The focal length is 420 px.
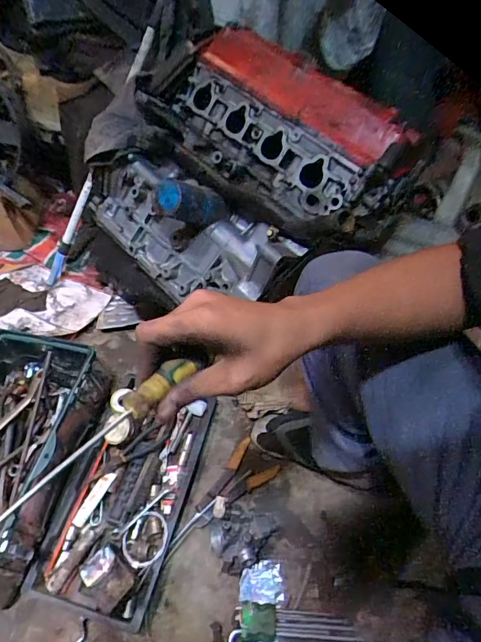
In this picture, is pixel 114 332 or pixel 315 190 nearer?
pixel 315 190

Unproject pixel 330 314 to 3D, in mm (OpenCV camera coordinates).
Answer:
(73, -5, 343)

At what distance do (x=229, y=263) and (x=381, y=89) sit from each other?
394 millimetres

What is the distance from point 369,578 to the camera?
2.385 ft

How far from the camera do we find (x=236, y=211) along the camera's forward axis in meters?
0.774

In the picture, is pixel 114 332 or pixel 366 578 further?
pixel 114 332

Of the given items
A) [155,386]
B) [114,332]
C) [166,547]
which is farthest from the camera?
[114,332]

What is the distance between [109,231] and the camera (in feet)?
2.932

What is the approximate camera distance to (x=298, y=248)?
699 mm

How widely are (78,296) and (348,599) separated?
888mm

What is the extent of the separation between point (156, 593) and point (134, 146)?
0.811m

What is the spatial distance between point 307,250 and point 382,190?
0.470 feet

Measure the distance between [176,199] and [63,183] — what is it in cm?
74.1

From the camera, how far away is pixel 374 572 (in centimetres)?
73.2

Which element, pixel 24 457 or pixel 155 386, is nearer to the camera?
pixel 155 386

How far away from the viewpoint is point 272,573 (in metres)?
0.735

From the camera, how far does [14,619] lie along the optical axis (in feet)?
2.318

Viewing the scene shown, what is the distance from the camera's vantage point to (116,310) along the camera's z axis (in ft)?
3.508

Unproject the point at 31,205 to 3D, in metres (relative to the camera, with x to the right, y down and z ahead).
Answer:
(-0.580, -0.319, 1.173)

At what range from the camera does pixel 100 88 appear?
96.2cm

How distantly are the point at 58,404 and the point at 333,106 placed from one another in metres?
0.775

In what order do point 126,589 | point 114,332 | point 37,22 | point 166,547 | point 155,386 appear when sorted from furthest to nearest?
point 37,22 > point 114,332 > point 166,547 > point 126,589 > point 155,386

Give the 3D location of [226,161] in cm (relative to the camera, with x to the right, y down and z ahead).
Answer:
(-2.7, -29.9, 79.3)
